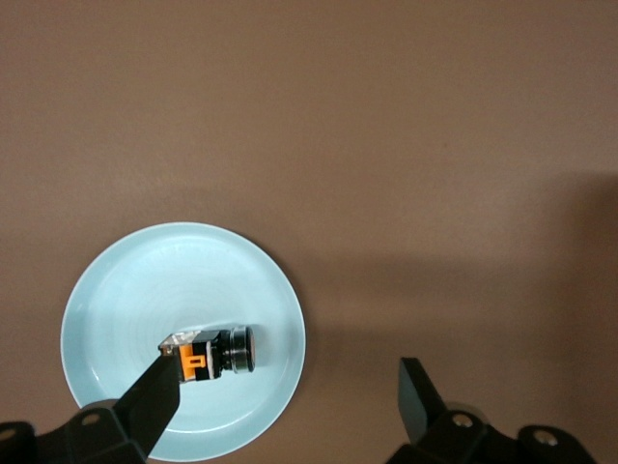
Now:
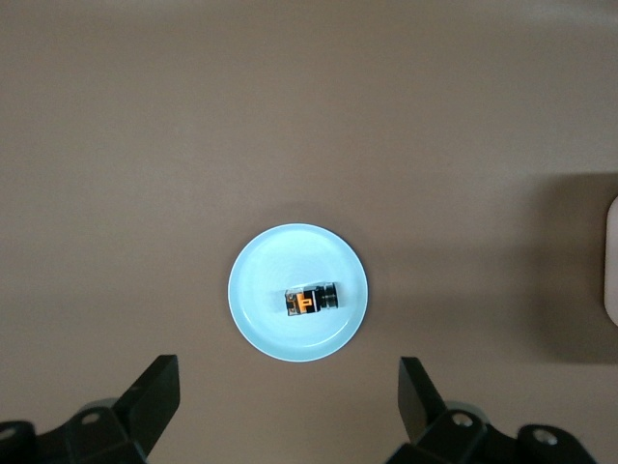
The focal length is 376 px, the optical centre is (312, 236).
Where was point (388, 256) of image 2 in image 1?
[343, 285]
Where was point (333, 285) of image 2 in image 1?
[247, 331]
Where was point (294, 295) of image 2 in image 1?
[175, 348]
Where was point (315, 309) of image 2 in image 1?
[210, 375]
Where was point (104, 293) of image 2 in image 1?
out of view
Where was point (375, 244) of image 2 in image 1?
[323, 264]
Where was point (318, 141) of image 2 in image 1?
[239, 91]
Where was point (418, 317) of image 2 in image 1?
[386, 385]
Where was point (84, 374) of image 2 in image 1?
out of view
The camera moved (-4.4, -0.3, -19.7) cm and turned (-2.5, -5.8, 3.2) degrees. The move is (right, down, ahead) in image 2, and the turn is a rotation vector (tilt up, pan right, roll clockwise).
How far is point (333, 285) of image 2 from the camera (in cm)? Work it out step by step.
Match in image 1: (247, 331)
Lens distortion: small
With the camera's turn undone = (247, 331) rotated by (2.5, 5.8, -3.2) degrees = (291, 315)
Shift in x = 291 - 333 = -42 px
Pixels from centre = 291 - 312 = -21 px
Depth = (focal length * move right - pixels from centre * move ahead) / shift = (376 * (-4.4) - (-21) * (-19.7)) / (-42) = (-1654.4 - 413.7) / (-42) = -2068.1 / (-42) = 49.2 cm
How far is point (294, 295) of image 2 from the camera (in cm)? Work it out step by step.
Match in image 1: (175, 348)
Lens distortion: small
With the camera's turn undone = (175, 348) rotated by (2.5, 5.8, -3.2) degrees = (224, 333)
Shift in x = 224 - 294 = -70 px
Pixels from centre = 224 - 312 = -88 px
Depth = (focal length * move right - pixels from centre * move ahead) / shift = (376 * (-4.4) - (-88) * (-19.7)) / (-70) = (-1654.4 - 1733.6) / (-70) = -3388 / (-70) = 48.4 cm
